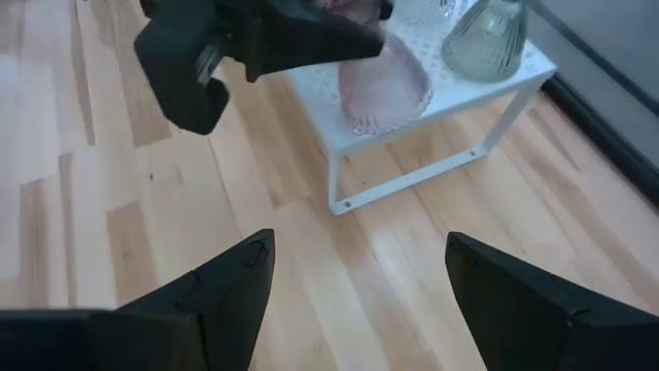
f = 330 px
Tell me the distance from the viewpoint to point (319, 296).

roughly 33.0 centimeters

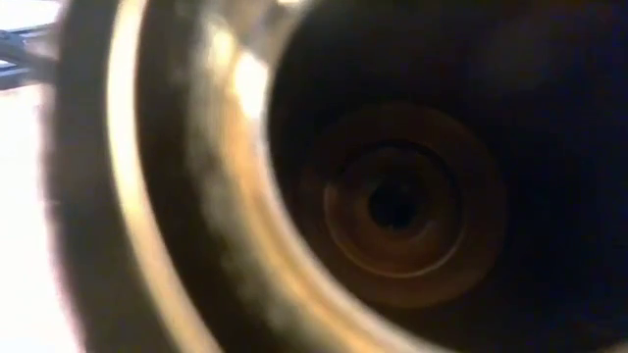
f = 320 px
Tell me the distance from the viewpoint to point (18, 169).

roughly 33.6 centimeters

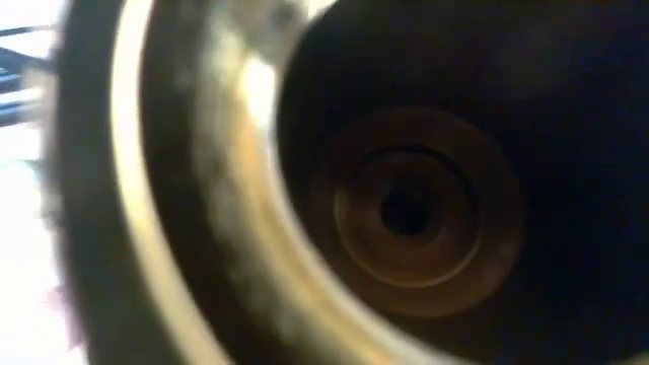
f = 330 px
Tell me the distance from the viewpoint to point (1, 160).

roughly 38.5 centimeters

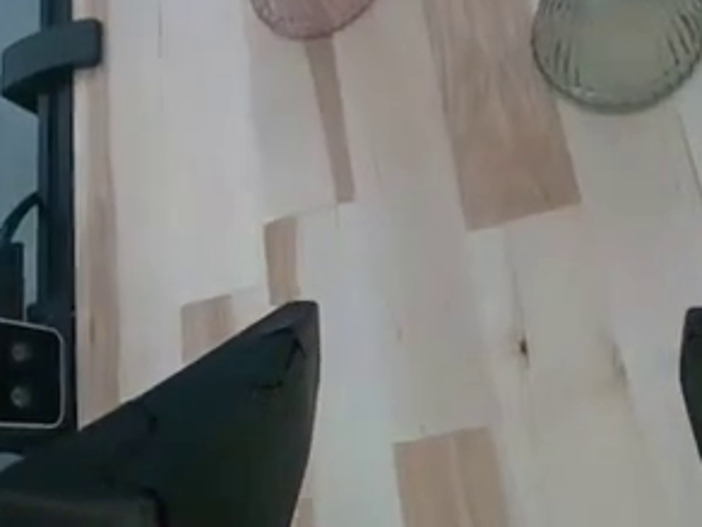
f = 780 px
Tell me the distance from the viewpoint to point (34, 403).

roughly 33.5 centimeters

